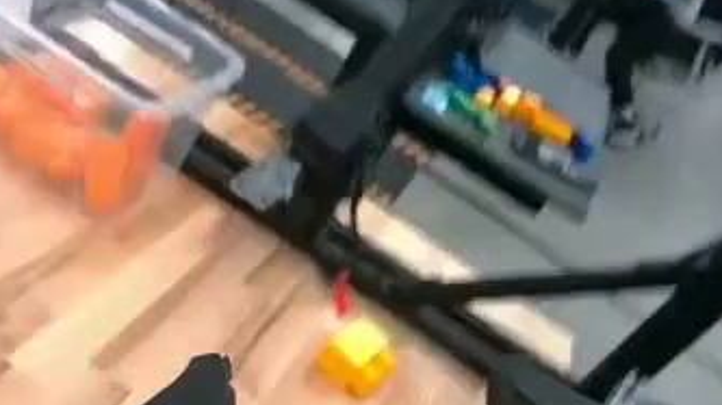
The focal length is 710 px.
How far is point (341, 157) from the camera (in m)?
0.683
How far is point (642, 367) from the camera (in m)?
0.680
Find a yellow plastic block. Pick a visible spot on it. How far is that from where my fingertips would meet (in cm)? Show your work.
Where the fingertips would meet: at (364, 387), depth ≈ 11.0 cm
Yellow plastic block: at (358, 354), depth ≈ 64.8 cm
Forward = object depth − fingertip depth = 64.8 − 11.0 = 53.8 cm
Right of the fingertips ≈ 4.5 cm
Down from the fingertips ≈ 6.3 cm
Distance = √(forward² + right² + down²) = √(53.8² + 4.5² + 6.3²) = 54.4 cm
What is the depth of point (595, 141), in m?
1.185
